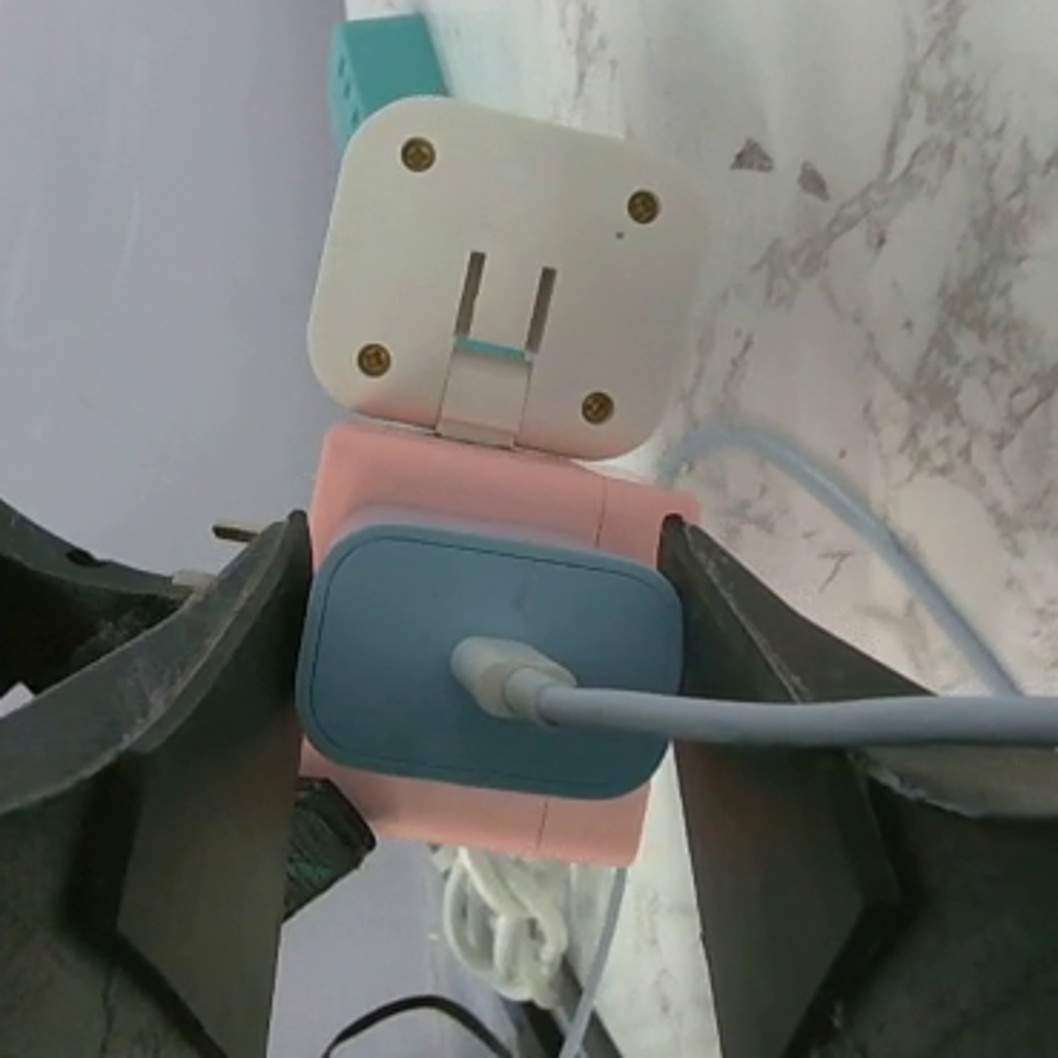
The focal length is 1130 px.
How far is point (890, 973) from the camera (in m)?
0.063
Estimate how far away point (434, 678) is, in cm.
12.6
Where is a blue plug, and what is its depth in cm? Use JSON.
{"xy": [485, 675], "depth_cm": 12.0}
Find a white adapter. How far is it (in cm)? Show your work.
Position in the image: (500, 288)
Opposite edges: (327, 241), (686, 320)
Size in pixels = √((686 − 327)² + (320 − 241)²) = 368 px
True size ≈ 6.1 cm
Depth = focal length × true size ÷ size in pixels = 1130 × 6.1 ÷ 368 = 18.7 cm
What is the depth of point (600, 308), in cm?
18.8
